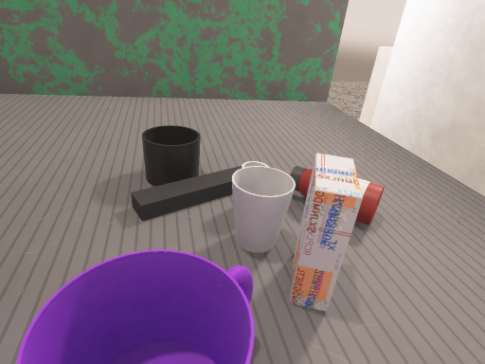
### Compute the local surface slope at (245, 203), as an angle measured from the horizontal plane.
83°.

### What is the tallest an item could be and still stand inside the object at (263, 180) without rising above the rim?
60 mm.

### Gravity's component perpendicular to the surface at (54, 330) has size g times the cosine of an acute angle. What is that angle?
90°.

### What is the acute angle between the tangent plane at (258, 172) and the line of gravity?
6°.

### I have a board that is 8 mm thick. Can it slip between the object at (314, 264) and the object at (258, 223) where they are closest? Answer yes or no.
Yes.

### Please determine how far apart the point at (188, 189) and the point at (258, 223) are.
112 mm.

